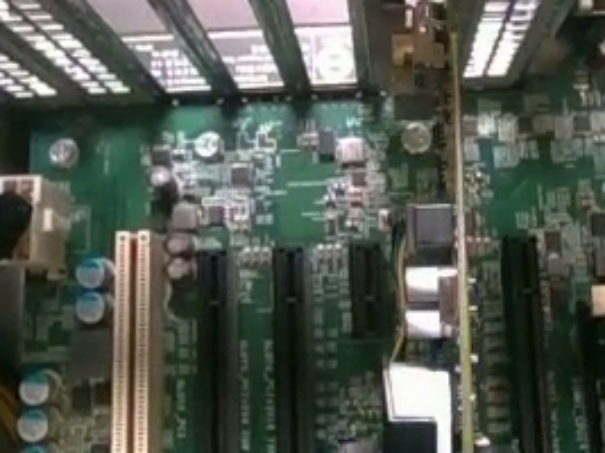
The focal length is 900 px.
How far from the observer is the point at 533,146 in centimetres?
24.6

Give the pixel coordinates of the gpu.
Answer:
(431, 261)

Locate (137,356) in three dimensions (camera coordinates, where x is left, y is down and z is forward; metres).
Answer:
(0.042, 0.033, 0.238)

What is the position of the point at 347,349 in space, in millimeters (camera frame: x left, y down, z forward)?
(-12, 33, 244)

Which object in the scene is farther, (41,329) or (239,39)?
(41,329)

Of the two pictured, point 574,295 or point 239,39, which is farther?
point 574,295

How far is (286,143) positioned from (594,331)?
0.322ft

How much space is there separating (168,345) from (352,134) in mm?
76

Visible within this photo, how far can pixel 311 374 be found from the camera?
0.798 ft

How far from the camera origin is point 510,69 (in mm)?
230

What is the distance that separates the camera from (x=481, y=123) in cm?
24.8

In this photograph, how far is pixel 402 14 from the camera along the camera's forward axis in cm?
19.1

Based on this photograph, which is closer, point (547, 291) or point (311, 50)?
point (311, 50)

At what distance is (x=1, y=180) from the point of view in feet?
0.770

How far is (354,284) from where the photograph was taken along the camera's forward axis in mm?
241

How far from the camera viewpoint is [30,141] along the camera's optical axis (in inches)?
10.21

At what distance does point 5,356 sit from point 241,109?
0.302ft

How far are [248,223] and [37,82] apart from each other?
67 mm
